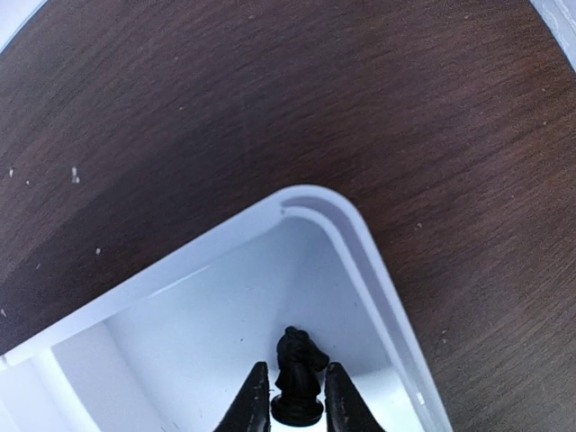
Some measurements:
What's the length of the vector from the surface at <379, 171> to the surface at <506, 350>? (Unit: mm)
88 mm

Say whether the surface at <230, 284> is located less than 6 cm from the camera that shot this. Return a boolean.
false

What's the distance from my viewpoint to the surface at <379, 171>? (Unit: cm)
9.7 cm

